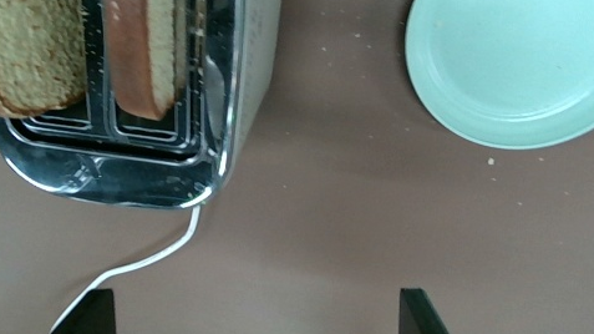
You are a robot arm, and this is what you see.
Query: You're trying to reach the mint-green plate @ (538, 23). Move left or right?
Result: right
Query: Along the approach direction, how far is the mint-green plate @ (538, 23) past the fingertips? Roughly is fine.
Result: 0.25 metres
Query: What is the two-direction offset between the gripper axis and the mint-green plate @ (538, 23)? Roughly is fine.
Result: 0.22 metres to the right, 0.12 metres up
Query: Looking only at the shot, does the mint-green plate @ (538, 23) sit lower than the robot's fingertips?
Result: no
